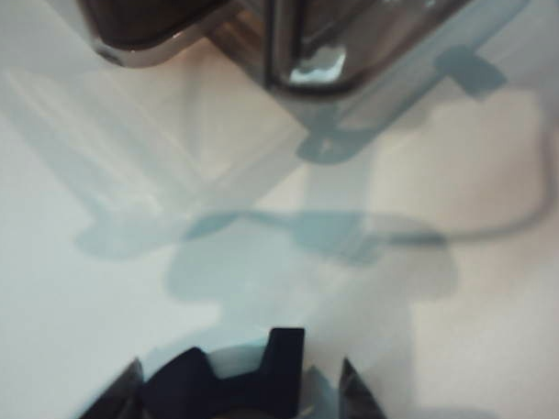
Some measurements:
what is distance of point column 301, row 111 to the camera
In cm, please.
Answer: 14.9 cm
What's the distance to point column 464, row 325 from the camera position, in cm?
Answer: 12.1 cm
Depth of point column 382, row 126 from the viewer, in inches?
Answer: 5.8 in
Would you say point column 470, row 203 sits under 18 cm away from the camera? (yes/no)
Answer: yes
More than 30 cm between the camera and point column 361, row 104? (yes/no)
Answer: no
